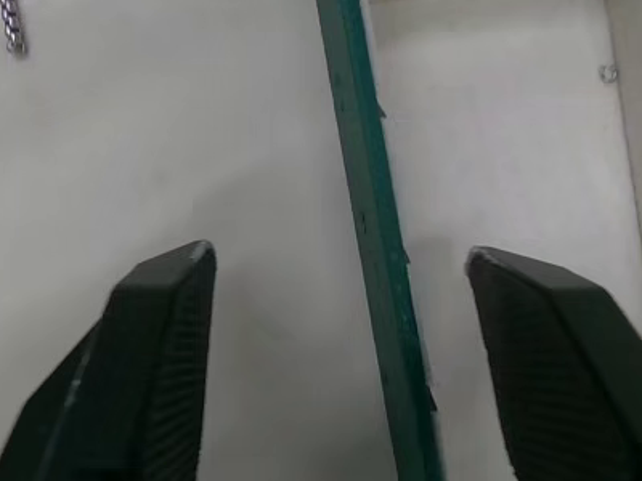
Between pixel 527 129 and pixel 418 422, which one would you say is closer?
pixel 418 422

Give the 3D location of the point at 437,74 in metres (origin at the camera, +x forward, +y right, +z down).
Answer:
(0.114, 0.021, -0.030)

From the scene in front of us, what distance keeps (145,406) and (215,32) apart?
71 mm

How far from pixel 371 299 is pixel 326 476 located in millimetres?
31

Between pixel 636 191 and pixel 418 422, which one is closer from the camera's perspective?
pixel 418 422

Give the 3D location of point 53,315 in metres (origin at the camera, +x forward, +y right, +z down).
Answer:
(0.111, -0.048, 0.013)

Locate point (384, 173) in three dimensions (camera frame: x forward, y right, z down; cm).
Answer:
(9.7, 1.0, -1.0)

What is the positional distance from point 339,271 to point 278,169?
0.84 inches

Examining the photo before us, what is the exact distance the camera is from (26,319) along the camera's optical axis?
4.36 inches

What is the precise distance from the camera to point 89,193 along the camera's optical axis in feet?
0.363

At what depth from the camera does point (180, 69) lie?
4.37 inches

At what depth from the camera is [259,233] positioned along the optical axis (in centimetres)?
11.2

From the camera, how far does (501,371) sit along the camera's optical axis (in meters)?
0.102

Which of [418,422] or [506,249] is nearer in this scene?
[418,422]

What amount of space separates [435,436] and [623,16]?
80 mm

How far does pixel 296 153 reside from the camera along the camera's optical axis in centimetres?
11.2

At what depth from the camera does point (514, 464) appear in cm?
9.7

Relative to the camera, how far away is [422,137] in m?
0.114

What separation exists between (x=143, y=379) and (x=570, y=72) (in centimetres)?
9.4

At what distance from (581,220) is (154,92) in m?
0.082

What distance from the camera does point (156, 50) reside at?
0.111 metres
